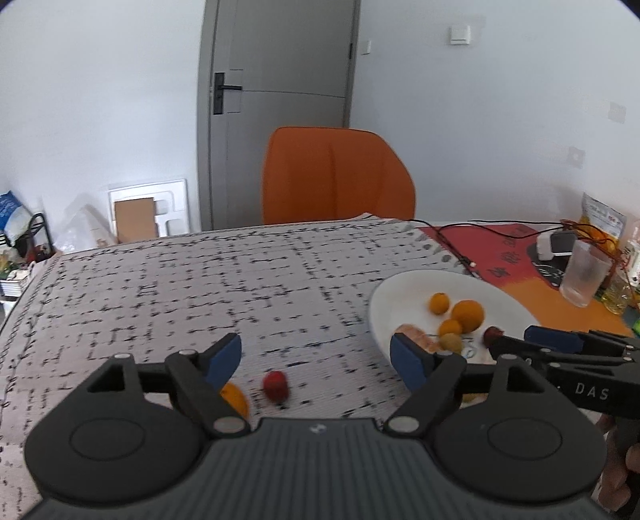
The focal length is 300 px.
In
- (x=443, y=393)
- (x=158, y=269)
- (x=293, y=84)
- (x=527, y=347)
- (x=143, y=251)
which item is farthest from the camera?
(x=293, y=84)

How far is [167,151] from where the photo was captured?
1.370m

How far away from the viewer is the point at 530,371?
73mm

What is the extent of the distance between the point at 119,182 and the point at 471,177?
1711 mm

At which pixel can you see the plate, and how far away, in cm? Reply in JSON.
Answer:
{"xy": [400, 288], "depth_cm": 32.4}

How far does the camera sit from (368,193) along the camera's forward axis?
84.3 cm

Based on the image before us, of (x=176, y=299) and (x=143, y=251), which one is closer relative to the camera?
(x=176, y=299)

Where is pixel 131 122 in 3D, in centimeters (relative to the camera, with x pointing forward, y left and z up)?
(120.6, 98.6, 76.3)

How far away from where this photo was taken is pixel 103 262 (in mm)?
366

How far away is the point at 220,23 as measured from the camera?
109.8 centimetres

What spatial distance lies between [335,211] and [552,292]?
0.594 m

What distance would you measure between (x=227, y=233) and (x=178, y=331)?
23.7 cm

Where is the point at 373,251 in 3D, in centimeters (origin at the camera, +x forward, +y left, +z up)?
(45.5, -8.6, 2.4)

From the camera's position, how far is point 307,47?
1343 mm

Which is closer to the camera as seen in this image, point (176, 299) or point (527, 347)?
point (527, 347)

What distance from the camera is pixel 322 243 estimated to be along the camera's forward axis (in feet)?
1.500

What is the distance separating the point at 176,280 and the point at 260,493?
350mm

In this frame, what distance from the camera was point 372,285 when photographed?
0.377 m
